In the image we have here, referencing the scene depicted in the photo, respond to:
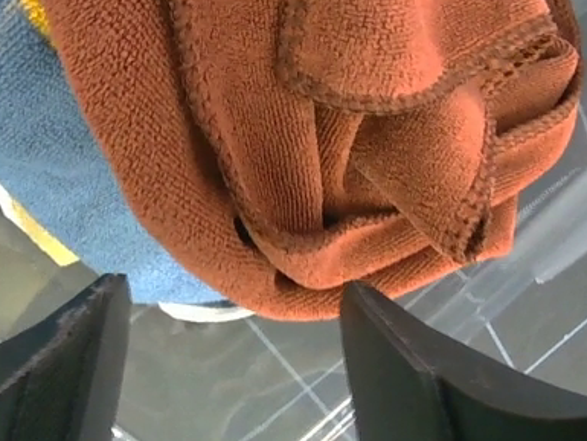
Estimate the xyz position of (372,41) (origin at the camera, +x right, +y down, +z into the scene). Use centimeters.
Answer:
(1.8, -4.0, 13.6)

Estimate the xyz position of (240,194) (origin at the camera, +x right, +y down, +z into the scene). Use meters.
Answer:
(-0.013, -0.006, 0.144)

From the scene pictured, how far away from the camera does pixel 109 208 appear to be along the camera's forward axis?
176 mm

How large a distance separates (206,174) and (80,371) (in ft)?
0.179

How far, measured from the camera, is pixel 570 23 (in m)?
0.275

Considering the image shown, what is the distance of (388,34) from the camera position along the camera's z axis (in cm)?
13.6

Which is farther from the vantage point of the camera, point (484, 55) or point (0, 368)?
point (484, 55)

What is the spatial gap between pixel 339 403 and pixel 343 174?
0.210 m

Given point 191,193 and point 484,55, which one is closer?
point 191,193

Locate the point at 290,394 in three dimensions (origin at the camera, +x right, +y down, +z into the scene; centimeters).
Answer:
(-0.2, 9.6, 33.1)

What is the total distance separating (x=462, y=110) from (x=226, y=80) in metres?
0.070

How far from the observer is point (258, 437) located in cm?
33.3

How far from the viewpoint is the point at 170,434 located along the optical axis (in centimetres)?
31.0

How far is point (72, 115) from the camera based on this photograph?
142 mm

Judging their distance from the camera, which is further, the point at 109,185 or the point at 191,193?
the point at 109,185

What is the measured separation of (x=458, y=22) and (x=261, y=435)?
252 mm

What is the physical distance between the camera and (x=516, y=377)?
8.9 centimetres

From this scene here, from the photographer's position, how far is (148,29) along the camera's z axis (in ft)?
0.379

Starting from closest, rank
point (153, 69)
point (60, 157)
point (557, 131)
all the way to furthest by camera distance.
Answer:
point (153, 69), point (60, 157), point (557, 131)

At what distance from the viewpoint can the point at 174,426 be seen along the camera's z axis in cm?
31.0

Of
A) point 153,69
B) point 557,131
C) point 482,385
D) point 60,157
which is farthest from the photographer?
point 557,131

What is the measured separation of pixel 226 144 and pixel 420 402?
72 millimetres

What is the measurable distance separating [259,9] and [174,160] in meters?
0.038
